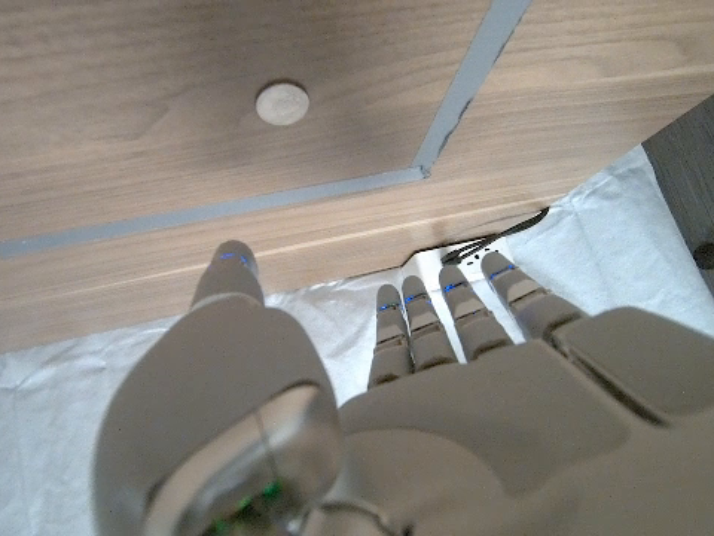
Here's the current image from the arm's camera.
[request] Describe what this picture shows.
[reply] An open grey-brown robot hand reaches towards a wooden surface marked with grey tape, on which lies a pale round coin-like disc, with white sheeting and a white power strip-like object below.
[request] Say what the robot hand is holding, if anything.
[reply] Nothing; the hand is open and empty.
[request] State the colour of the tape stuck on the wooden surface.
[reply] The tape is grey.
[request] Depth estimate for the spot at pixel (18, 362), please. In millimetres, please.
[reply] 416 mm.
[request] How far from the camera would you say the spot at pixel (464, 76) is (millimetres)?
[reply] 167 mm.
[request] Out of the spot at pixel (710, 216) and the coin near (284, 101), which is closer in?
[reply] The coin near (284, 101).
